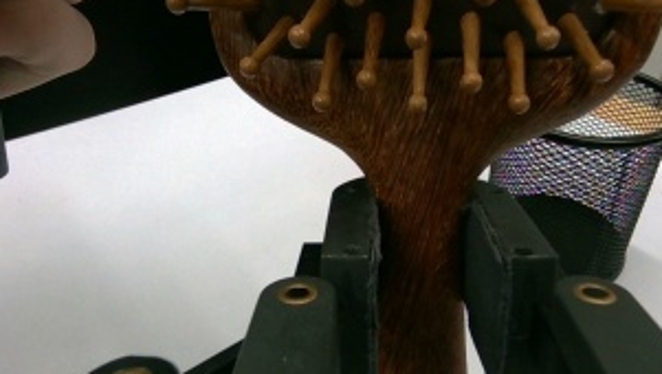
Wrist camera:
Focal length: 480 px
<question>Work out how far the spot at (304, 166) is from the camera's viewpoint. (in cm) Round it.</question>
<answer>Somewhere near 38 centimetres.</answer>
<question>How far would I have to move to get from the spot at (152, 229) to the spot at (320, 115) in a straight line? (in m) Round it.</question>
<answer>Approximately 0.27 metres.</answer>
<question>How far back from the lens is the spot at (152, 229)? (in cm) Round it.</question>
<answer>Looks like 33 centimetres.</answer>
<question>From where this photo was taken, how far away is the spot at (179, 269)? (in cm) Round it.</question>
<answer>I'd estimate 29 centimetres.</answer>
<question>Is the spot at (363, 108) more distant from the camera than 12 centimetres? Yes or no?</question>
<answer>No.</answer>
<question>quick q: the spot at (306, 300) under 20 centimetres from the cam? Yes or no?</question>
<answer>Yes.</answer>
